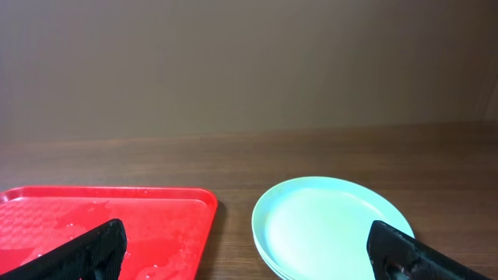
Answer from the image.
[INFO] gripper advance needed to reach the tray at [49, 213]: 23.9 centimetres
[INFO] left or right from the fingertips to the tray at [49, 213]: left
